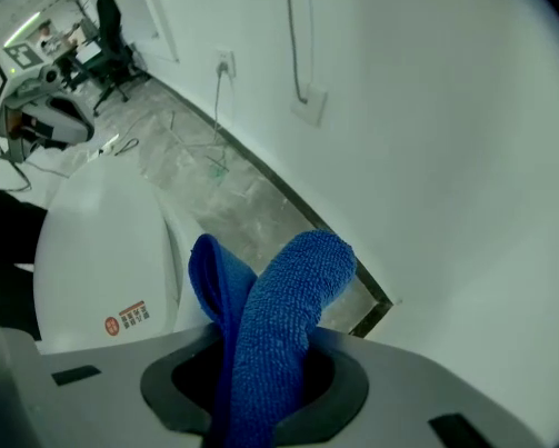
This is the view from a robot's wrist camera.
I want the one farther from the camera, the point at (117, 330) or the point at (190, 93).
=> the point at (190, 93)
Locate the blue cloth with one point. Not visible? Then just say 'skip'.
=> (287, 292)
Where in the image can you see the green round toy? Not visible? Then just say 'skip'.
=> skip
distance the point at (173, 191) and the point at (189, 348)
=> around 81.0 cm
